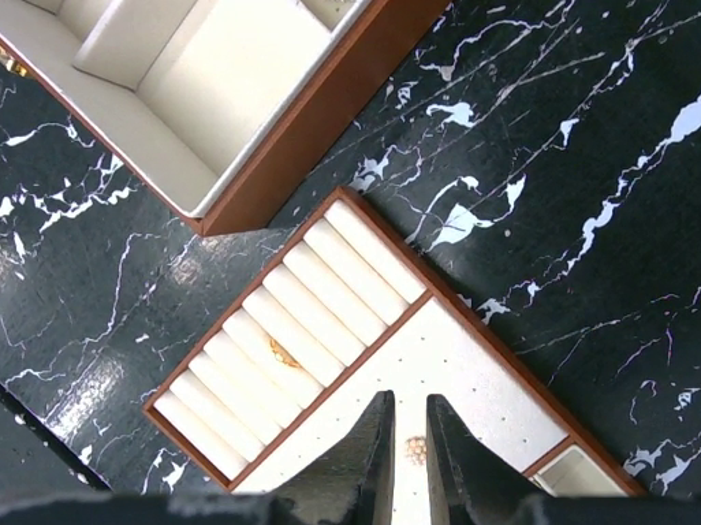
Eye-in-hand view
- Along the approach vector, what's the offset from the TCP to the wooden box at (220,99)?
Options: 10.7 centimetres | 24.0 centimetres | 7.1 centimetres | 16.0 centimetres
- 16.0 centimetres
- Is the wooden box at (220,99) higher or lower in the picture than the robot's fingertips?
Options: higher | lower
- higher
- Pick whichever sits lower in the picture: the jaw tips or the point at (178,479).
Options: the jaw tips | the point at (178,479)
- the point at (178,479)
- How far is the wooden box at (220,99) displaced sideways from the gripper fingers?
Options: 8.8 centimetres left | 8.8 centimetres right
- 8.8 centimetres left
